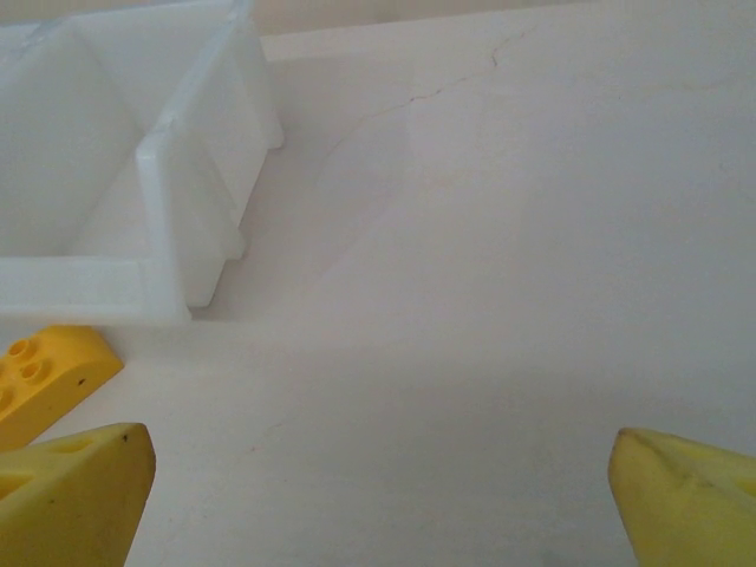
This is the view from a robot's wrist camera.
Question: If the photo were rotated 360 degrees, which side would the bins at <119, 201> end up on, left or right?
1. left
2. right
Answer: 1. left

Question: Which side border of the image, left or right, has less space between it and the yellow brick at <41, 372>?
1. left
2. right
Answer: 1. left

